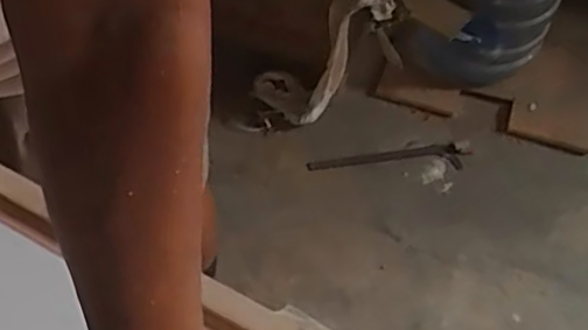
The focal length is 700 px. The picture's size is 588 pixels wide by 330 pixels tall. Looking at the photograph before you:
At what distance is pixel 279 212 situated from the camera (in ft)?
4.57

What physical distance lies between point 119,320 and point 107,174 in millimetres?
78

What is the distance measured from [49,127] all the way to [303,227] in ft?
3.59

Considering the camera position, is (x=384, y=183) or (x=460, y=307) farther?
(x=384, y=183)

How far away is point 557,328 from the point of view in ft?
4.27

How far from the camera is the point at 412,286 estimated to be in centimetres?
132.9

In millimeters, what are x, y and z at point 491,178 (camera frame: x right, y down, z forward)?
(400, 27, 1422)

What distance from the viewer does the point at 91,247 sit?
317mm

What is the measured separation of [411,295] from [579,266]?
14.57 inches

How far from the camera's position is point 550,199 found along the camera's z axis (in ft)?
4.86

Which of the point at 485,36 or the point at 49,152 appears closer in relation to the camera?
the point at 49,152

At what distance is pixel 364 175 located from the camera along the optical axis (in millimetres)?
1454

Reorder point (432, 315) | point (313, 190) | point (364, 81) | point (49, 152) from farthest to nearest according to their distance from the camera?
1. point (364, 81)
2. point (313, 190)
3. point (432, 315)
4. point (49, 152)

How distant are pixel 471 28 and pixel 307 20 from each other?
34.4 cm

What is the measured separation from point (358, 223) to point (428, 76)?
1.389 ft

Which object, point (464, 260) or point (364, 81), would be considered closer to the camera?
point (464, 260)

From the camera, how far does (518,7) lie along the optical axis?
1.39 meters

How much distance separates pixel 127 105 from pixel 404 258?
3.688 ft

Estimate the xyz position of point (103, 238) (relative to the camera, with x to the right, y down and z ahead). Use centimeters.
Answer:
(-8.4, 3.2, 30.8)

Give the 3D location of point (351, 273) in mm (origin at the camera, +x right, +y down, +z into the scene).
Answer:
(108, 202, 1319)

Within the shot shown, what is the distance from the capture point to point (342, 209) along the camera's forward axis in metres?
1.41

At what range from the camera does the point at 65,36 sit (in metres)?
0.28

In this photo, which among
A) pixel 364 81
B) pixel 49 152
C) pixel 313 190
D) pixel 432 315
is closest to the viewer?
pixel 49 152
